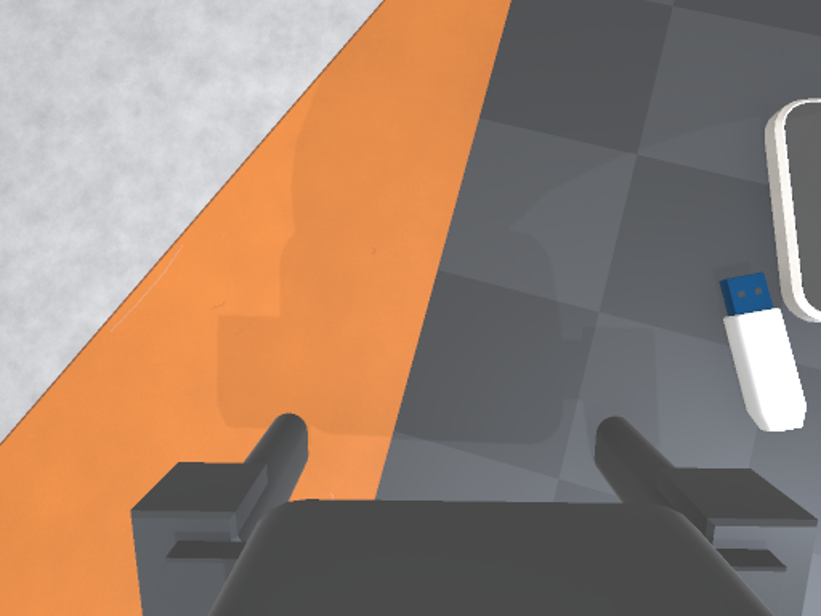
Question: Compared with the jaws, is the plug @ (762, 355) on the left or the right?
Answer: right

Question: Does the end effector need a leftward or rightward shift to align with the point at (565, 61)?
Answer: right

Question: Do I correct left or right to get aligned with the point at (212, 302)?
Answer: left

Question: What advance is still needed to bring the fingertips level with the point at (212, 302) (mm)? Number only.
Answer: 22

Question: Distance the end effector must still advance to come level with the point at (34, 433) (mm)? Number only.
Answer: 11

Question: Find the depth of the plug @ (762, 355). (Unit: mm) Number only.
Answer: 148

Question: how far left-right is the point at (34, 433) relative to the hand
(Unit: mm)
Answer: left: 146

